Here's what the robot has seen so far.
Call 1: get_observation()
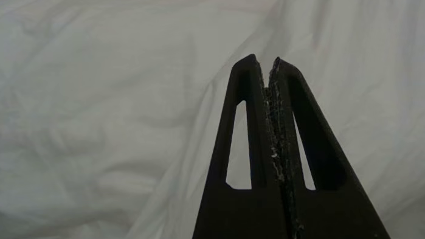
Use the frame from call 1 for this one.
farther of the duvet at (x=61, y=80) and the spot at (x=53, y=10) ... The spot at (x=53, y=10).
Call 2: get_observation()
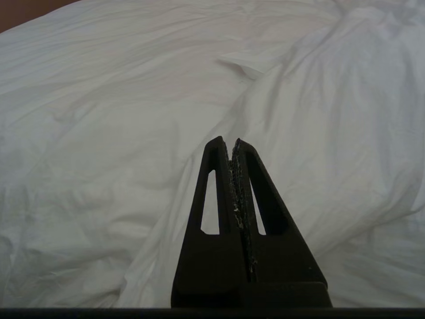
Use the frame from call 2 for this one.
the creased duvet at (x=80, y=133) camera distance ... 44.3 centimetres.
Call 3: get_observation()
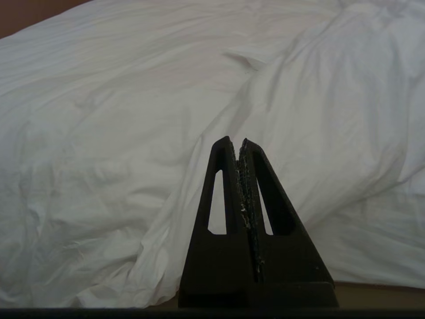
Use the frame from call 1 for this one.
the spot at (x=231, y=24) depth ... 44.9 centimetres.
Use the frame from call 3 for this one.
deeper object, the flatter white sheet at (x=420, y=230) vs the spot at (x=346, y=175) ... The flatter white sheet at (x=420, y=230).
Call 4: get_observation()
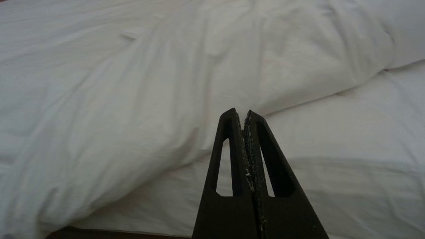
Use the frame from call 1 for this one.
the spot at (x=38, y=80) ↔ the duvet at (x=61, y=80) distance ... 2.6 centimetres.
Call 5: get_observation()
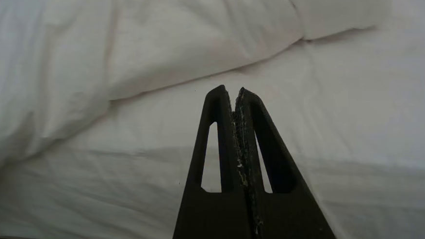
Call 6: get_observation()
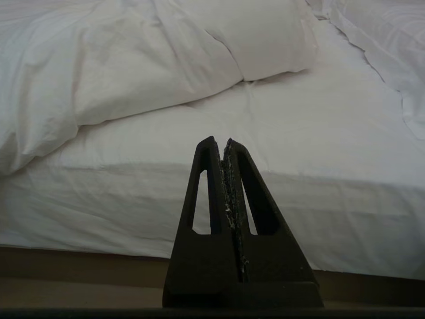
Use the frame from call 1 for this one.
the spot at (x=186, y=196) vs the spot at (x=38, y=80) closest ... The spot at (x=186, y=196).
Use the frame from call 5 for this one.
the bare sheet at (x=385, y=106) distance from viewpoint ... 44.2 centimetres.
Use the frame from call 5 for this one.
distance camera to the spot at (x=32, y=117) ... 38.8 centimetres.
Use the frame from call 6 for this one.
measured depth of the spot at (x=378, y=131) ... 50.5 centimetres.
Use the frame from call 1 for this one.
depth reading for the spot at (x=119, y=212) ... 39.3 centimetres.
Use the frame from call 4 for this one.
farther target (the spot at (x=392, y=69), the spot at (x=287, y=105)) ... The spot at (x=392, y=69).
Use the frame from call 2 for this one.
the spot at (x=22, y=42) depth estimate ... 75.7 centimetres.
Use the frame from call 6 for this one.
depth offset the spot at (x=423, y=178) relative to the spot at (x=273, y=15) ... -9.6 centimetres.
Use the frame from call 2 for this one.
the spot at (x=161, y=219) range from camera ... 38.0 centimetres.
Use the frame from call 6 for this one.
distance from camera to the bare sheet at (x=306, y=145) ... 48.3 centimetres.
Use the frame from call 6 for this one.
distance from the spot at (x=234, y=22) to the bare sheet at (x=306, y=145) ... 25.8 centimetres.
